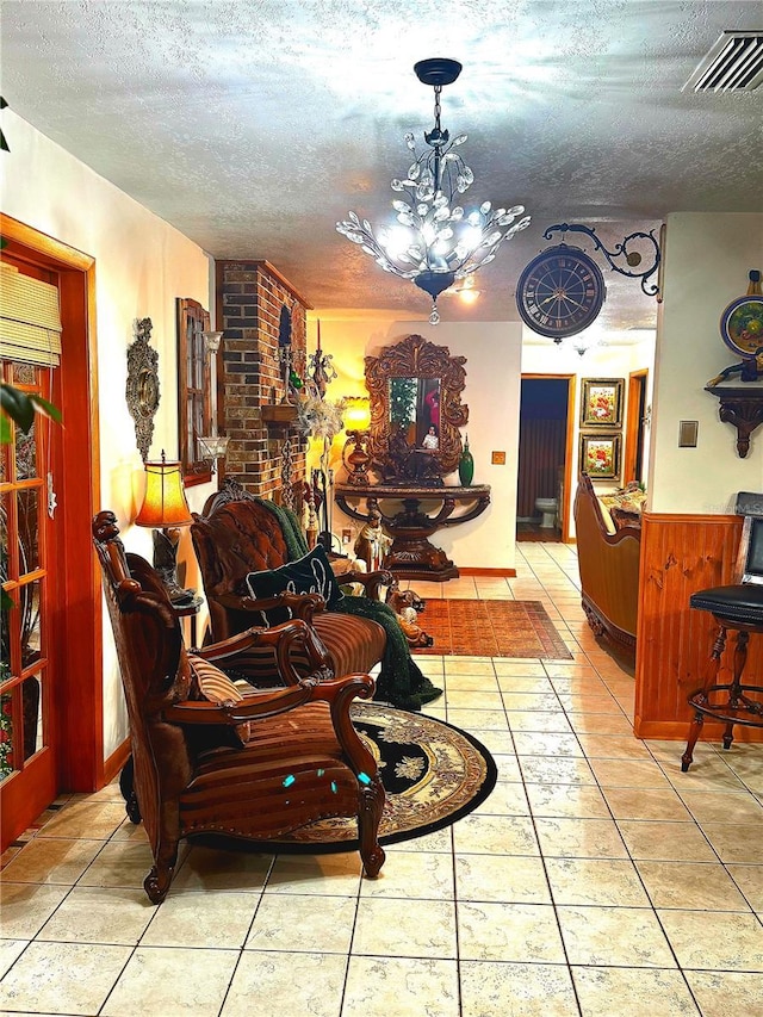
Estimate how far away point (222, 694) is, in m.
2.693
